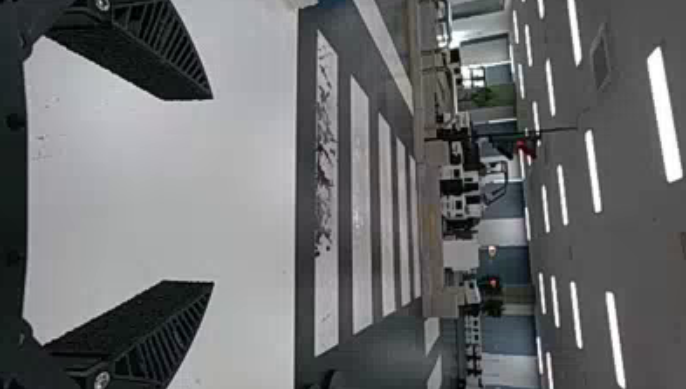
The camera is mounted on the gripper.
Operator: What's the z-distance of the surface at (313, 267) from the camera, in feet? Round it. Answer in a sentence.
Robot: The surface at (313, 267) is at a depth of 8 ft.
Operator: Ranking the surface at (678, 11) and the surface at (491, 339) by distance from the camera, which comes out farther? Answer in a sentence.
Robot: Of the surface at (678, 11) and the surface at (491, 339), the one with the larger depth is the surface at (491, 339).
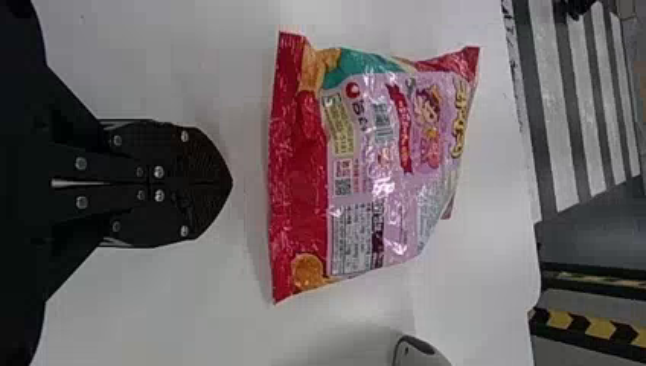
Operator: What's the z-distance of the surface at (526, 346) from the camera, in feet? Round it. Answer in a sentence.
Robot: The surface at (526, 346) is at a depth of 2 ft.
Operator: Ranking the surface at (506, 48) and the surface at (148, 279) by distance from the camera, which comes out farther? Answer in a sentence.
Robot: Of the surface at (506, 48) and the surface at (148, 279), the one with the larger depth is the surface at (506, 48).
